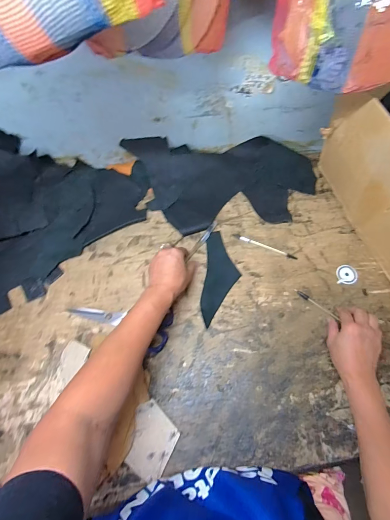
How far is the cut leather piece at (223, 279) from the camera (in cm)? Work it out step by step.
Opposite edges: (217, 230), (207, 328)
True span across the view: about 18.9 cm
Span in pixels = sqrt((217 - 207)^2 + (328 - 230)^2) = 99 px
Focal length: about 280 px
Depth = focal length * true span / span in pixels = 280 * 18.9 / 99 = 53.5 cm
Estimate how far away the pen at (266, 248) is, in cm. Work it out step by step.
Opposite edges: (234, 235), (297, 259)
True span across the view: about 13.8 cm
Span in pixels = sqrt((297 - 234)^2 + (259 - 235)^2) = 67 px
Depth = focal length * true span / span in pixels = 280 * 13.8 / 67 = 57.7 cm
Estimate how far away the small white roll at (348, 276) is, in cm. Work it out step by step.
Opposite edges: (335, 275), (358, 275)
True span across the view: about 4.4 cm
Span in pixels = 358 - 335 = 23 px
Depth = focal length * true span / span in pixels = 280 * 4.4 / 23 = 53.6 cm
